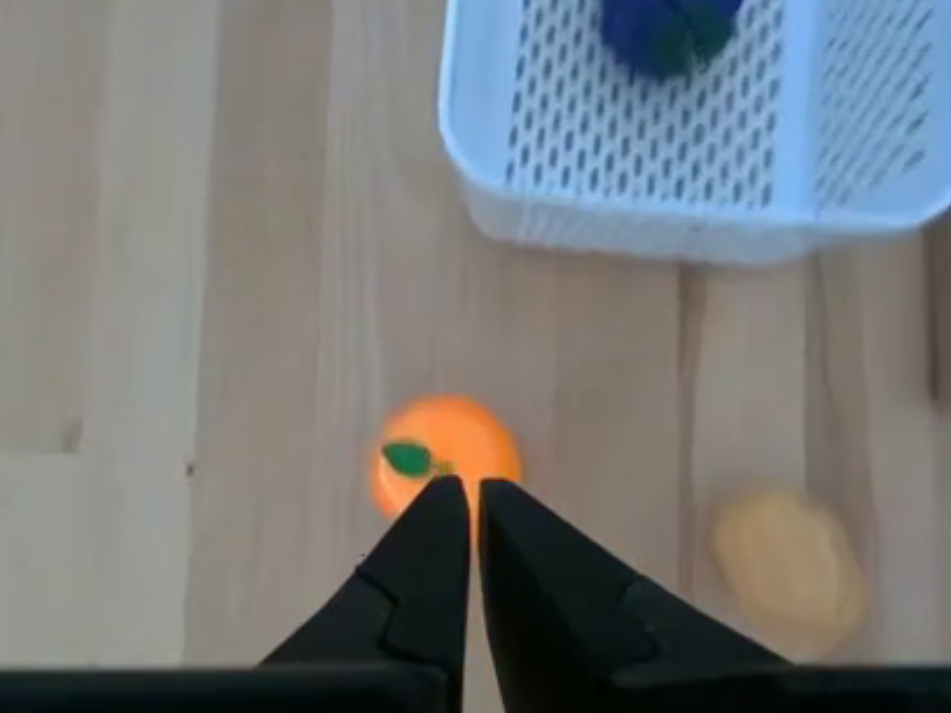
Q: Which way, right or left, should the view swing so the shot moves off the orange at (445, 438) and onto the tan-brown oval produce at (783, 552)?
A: right
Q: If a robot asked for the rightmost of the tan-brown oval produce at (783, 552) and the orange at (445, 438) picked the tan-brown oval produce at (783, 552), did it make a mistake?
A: no
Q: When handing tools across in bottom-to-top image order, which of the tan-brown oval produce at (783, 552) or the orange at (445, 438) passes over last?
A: the orange
